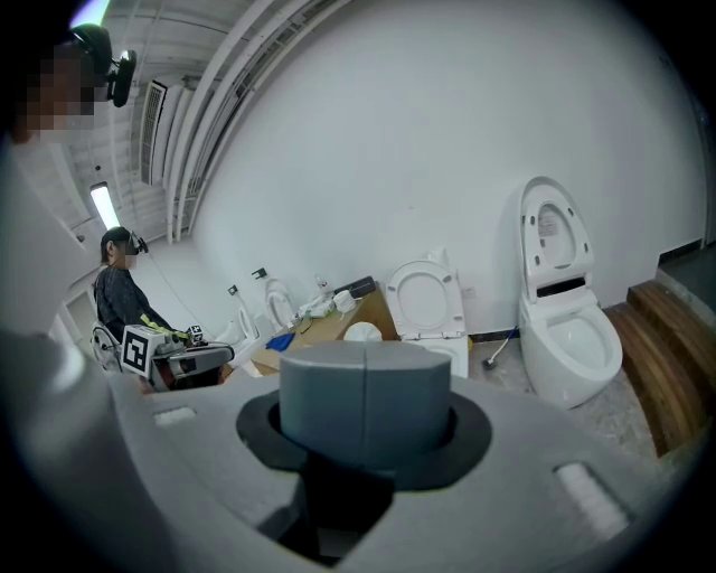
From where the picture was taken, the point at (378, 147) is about 33.0 inches away.
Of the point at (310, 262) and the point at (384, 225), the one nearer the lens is the point at (384, 225).
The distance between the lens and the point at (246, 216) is 62.7 inches.
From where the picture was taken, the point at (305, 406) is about 2.1 inches away.
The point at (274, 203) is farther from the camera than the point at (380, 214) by 13.0 inches.
